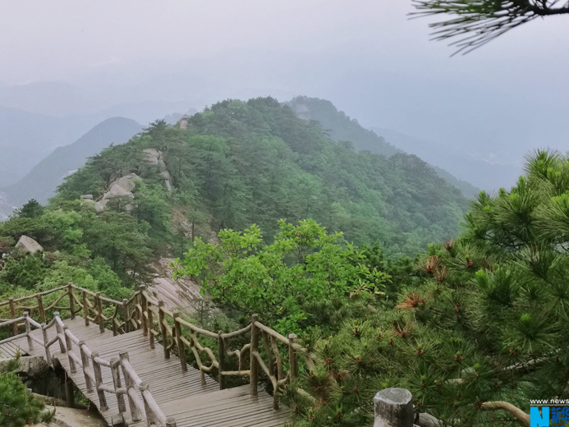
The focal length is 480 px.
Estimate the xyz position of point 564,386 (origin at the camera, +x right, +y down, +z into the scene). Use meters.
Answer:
(1.18, 0.73, 1.99)

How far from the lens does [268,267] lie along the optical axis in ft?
25.0

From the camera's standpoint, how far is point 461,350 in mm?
2066

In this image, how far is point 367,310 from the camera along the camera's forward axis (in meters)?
5.33

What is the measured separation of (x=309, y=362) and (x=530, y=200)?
2.21 metres

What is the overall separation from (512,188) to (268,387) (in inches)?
153

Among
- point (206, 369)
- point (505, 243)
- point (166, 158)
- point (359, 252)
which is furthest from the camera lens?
point (166, 158)

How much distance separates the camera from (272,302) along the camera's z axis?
7.32 metres

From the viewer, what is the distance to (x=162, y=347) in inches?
290

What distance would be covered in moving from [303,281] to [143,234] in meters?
16.9

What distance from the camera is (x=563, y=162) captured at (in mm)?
2803

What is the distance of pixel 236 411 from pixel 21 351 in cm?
518

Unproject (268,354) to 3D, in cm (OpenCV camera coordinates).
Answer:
(-17, 146, 498)

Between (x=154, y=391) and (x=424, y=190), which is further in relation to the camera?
(x=424, y=190)

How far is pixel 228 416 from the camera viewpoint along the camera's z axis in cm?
478

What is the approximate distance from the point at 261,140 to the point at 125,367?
44.1 m

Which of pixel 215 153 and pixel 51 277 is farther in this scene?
pixel 215 153

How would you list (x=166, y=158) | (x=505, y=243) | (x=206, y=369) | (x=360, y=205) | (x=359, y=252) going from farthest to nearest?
1. (x=360, y=205)
2. (x=166, y=158)
3. (x=359, y=252)
4. (x=206, y=369)
5. (x=505, y=243)

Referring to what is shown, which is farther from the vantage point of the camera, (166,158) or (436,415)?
(166,158)

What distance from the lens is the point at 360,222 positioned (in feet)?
109

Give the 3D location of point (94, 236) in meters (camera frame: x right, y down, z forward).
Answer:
(-7.64, 0.91, 19.62)

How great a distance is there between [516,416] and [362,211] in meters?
37.4

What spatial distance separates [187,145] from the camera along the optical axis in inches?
1402
